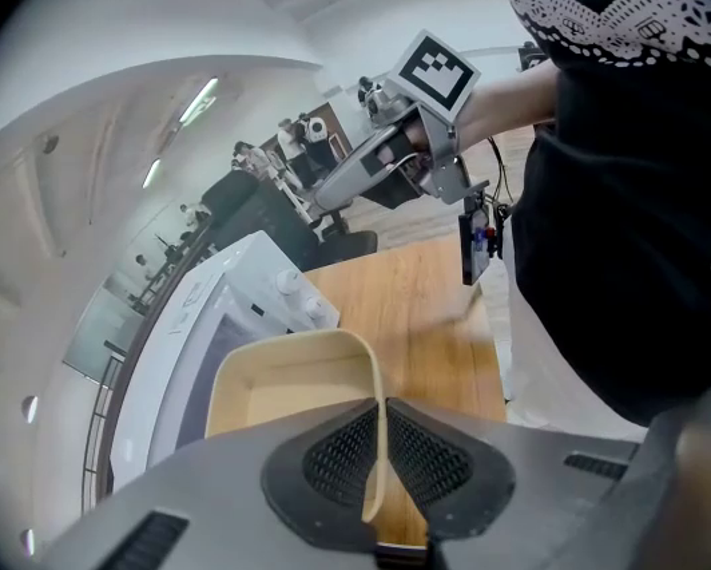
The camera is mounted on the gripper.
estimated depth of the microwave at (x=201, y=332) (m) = 0.213
